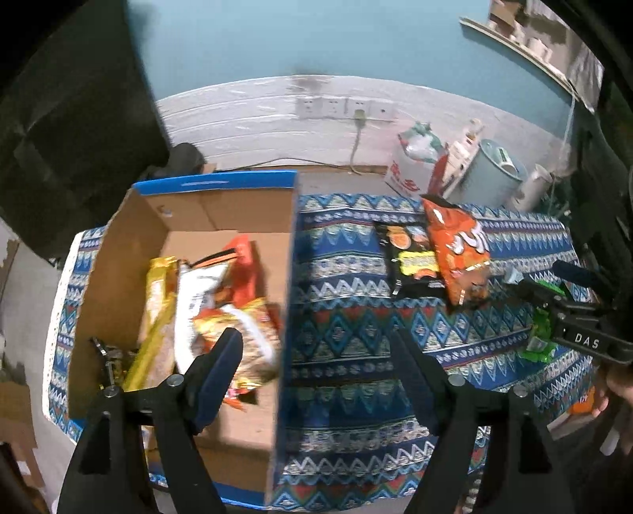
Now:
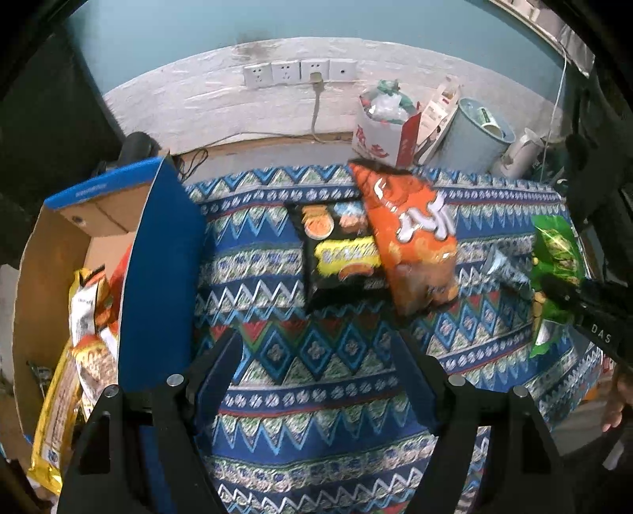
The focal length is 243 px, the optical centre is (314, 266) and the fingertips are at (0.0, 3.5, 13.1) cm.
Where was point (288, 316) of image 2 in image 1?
[377, 304]
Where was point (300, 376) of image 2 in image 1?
[387, 349]
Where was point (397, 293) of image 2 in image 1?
[451, 290]
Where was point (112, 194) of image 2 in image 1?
[230, 191]
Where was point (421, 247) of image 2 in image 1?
[468, 258]
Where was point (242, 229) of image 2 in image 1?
[337, 238]
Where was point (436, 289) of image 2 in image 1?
[478, 288]
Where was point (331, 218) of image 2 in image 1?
[407, 235]
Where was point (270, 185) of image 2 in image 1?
[355, 207]
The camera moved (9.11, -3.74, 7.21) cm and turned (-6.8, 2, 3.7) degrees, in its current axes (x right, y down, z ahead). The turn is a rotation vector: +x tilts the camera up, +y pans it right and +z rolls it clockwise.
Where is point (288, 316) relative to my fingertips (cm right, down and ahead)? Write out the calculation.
Match in image 1: (377, 304)
Lens distortion: small
Corrected for the turn = (377, 304) rotated by (6.8, -2, -3.7) degrees = (369, 271)
Disparity in x = 369 − 288 = 81 px
Pixels from centre = 369 − 314 = 55 px
Depth = (focal length × move right − pixels from centre × move ahead) ÷ disparity = (243 × 9.11 − 55 × 7.21) ÷ 81 = (2213.73 − 396.55) ÷ 81 = 1817.18 ÷ 81 = 22.4 cm
Right of the camera ≈ -2.5 cm
Down from the camera ≈ 4.7 cm
From the fingertips = (right, down, depth) − fingertips = (-2.5, 4.7, 22.4) − (0.0, 3.5, 13.1) = (-2.5, 1.2, 9.3) cm
Between the fingers? no
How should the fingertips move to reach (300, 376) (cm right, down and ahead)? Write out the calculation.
Match in image 1: (387, 349)
Lens distortion: too large to triangulate
Depth ≈ 19.7 cm
Right of the camera ≈ -1.3 cm
Down from the camera ≈ 9.7 cm
From the fingertips = (right, down, depth) − fingertips = (-1.3, 9.7, 19.7) − (0.0, 3.5, 13.1) = (-1.3, 6.2, 6.6) cm
Between the fingers? no
